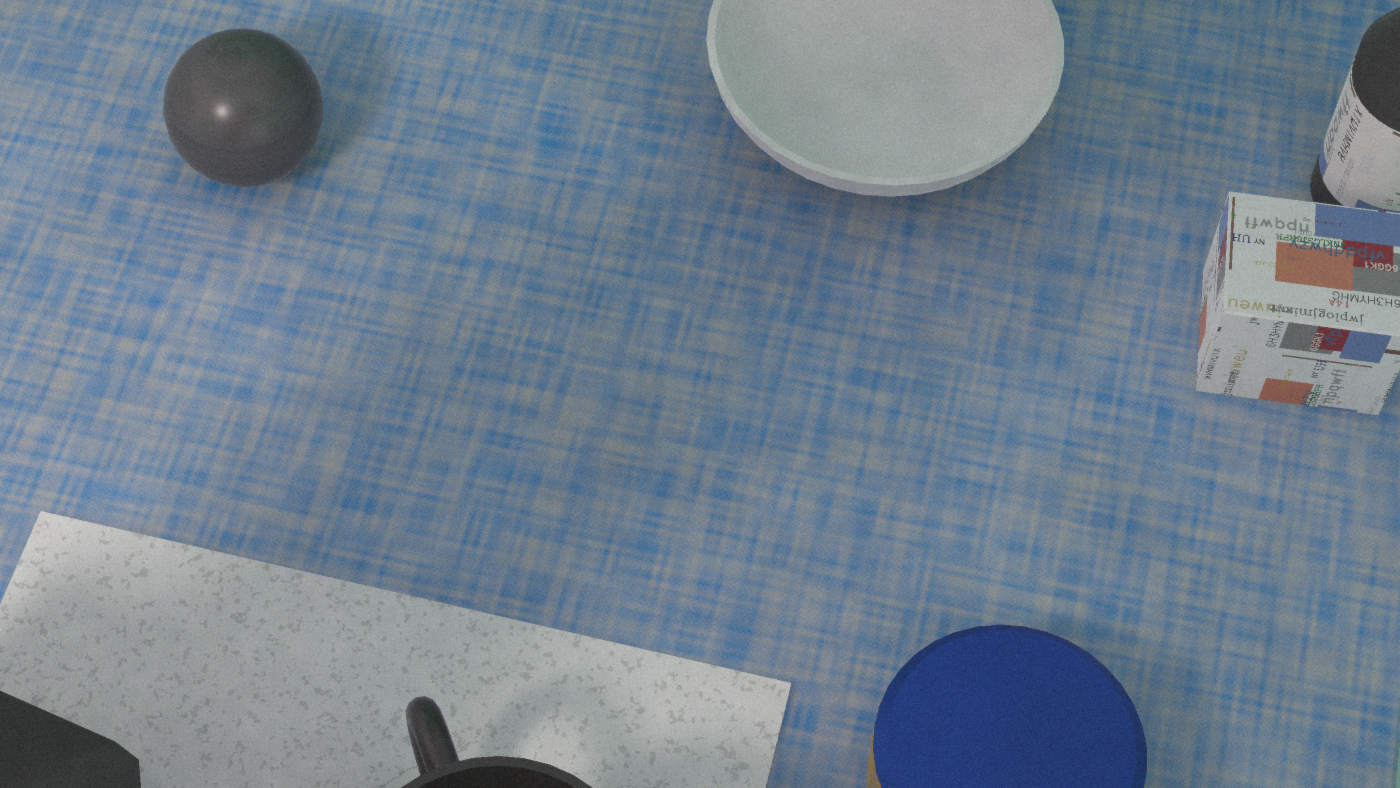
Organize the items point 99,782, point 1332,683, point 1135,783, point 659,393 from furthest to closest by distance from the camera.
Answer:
1. point 659,393
2. point 1332,683
3. point 1135,783
4. point 99,782

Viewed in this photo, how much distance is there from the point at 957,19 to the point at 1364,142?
16.5cm

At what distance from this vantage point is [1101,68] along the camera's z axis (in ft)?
3.185

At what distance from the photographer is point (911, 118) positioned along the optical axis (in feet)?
3.123

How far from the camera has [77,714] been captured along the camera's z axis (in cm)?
82.3

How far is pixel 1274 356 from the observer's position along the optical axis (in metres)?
0.870

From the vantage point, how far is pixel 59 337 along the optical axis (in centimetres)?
90.0

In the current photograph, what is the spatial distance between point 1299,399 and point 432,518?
0.303 meters

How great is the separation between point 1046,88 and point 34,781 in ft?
1.493

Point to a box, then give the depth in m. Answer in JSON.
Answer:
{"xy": [1301, 304], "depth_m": 0.855}

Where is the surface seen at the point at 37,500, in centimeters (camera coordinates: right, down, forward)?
(-22.5, 3.6, 86.6)

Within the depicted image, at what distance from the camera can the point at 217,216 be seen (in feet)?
3.046

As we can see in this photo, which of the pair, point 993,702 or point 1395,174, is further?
point 1395,174

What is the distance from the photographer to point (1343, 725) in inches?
32.72

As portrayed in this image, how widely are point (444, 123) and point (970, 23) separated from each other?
20.2 cm

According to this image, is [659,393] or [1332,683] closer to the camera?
[1332,683]

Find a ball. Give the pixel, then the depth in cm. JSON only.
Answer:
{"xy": [243, 107], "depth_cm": 89.1}

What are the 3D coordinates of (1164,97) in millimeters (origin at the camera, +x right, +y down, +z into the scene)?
(175, -112, 964)

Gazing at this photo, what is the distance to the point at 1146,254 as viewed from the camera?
926mm
